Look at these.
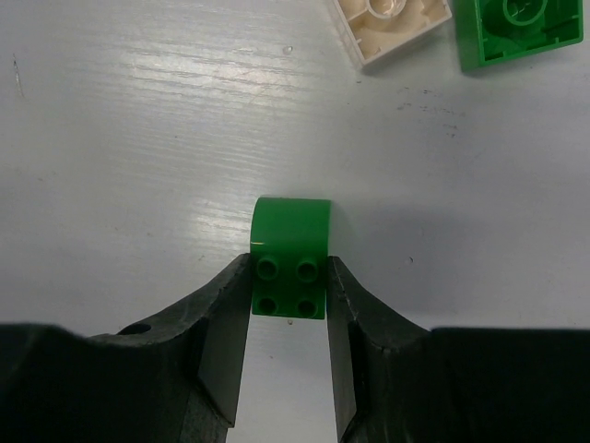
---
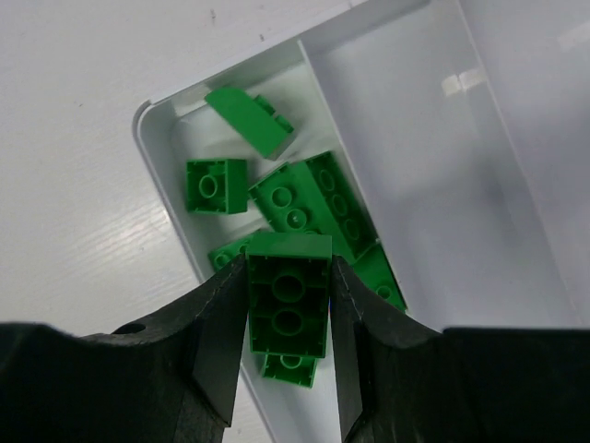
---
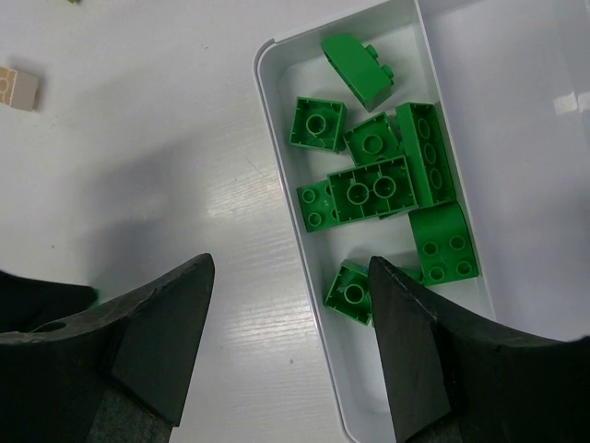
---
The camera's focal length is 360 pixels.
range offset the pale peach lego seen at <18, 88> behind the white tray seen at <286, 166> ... 7.4cm
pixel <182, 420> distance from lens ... 30.6cm
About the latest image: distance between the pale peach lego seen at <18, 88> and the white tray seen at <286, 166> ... 25.8cm
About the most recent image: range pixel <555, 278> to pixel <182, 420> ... 30.5cm
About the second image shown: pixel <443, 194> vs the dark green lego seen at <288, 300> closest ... the dark green lego seen at <288, 300>
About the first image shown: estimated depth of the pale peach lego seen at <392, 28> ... 12.0cm
